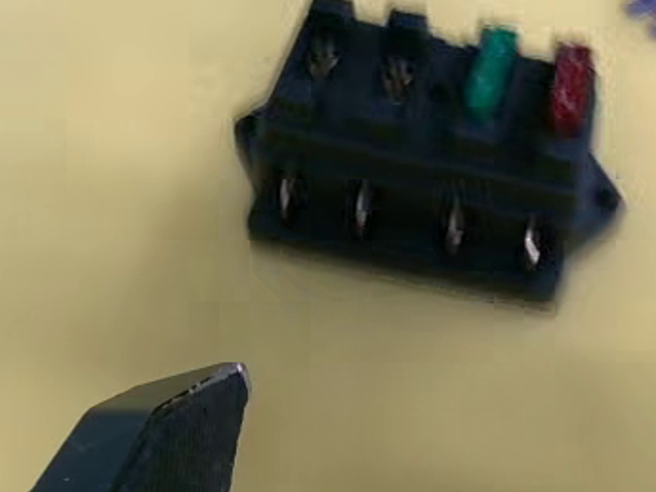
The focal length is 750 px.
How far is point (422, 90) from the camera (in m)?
0.14
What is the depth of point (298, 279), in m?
0.15
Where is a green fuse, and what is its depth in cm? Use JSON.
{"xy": [498, 41], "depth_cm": 13.8}
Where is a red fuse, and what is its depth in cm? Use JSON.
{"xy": [574, 60], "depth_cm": 13.6}
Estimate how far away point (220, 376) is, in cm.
9.4
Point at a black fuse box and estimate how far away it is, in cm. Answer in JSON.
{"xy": [367, 155], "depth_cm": 13.5}
